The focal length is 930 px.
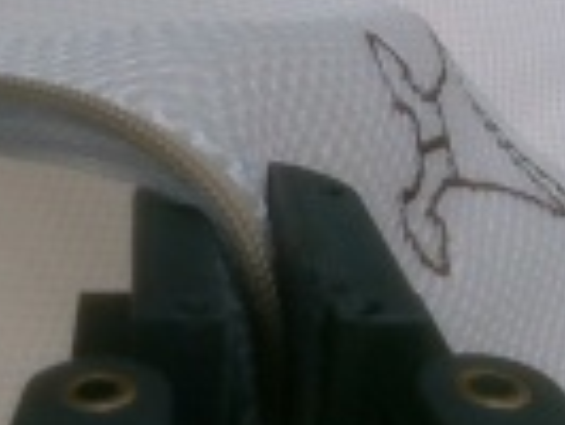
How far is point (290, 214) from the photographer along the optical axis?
0.310ft

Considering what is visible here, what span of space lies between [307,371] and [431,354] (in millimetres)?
11

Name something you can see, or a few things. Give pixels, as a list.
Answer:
- small dark printed emblem (452,155)

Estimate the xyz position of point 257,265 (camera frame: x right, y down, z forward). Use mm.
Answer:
(-3, 5, 94)

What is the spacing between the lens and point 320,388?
79 mm

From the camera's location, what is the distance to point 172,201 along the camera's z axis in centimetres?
10.3

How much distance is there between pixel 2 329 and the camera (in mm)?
217

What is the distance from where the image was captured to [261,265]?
9.4cm

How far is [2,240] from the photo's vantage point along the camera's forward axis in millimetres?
230

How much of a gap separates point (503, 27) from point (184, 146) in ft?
0.914

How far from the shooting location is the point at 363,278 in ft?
0.273

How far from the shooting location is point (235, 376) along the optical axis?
84mm

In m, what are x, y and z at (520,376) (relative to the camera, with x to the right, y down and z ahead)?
(0.018, 0.012, 0.074)

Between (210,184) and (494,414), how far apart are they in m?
0.040
